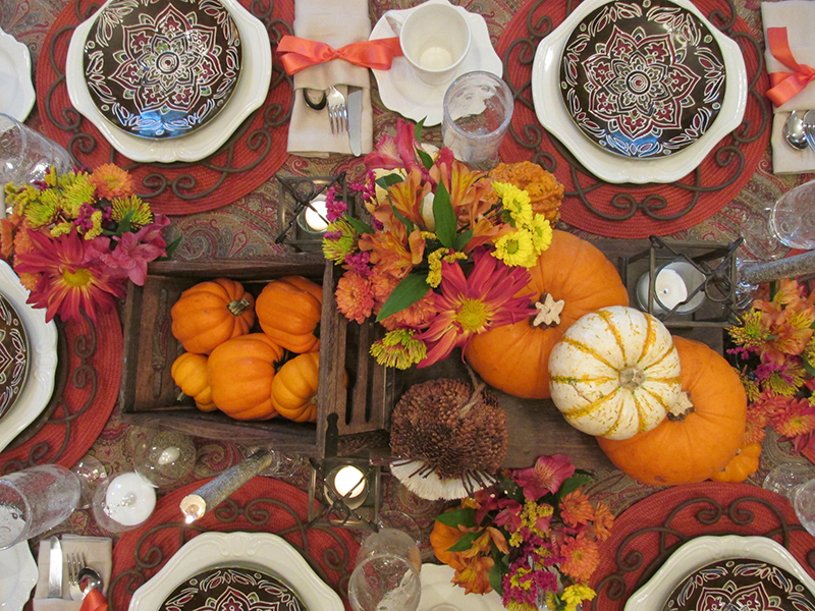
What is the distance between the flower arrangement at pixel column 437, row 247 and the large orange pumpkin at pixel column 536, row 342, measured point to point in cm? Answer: About 19 cm.
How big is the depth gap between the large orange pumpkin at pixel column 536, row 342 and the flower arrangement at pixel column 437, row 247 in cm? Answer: About 12 cm.
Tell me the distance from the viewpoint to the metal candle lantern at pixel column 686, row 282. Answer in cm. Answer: About 77 cm.
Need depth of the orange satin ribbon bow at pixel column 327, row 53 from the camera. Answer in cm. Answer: About 89 cm.
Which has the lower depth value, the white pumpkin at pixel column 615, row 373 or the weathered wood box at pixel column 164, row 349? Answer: The white pumpkin.
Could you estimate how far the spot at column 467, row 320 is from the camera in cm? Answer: About 61 cm.
